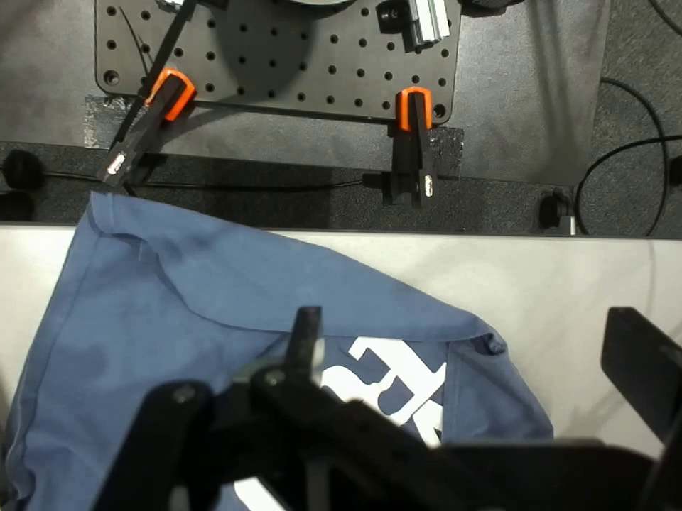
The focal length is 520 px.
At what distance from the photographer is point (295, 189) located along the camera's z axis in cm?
121.2

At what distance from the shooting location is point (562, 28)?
19.42 inches

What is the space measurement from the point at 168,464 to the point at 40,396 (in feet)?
1.490

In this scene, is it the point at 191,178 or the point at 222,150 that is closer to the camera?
the point at 222,150

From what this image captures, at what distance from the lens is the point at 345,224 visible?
1249 millimetres

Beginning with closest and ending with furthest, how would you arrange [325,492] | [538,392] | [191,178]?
[325,492], [538,392], [191,178]

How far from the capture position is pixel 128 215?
0.434 meters

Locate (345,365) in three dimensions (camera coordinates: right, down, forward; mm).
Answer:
(5, 108, 509)

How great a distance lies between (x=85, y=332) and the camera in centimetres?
46.6

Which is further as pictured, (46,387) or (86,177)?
(86,177)

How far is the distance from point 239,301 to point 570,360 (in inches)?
14.45

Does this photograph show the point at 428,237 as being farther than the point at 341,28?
Yes

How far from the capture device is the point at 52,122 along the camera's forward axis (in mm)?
439

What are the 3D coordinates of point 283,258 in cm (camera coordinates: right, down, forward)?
(-5.1, 0.3, 46.8)

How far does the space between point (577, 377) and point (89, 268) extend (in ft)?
1.670

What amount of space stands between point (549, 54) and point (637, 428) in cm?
43.7

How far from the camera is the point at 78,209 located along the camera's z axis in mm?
1187

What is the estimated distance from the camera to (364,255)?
496mm

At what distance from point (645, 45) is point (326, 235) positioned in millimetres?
1255

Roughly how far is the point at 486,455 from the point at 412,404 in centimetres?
45.5

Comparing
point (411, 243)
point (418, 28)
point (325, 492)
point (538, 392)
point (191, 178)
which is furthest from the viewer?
point (191, 178)

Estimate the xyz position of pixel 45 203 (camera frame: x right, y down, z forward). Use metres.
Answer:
(-0.648, -0.115, 1.173)

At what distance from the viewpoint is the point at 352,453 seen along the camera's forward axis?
0.086m
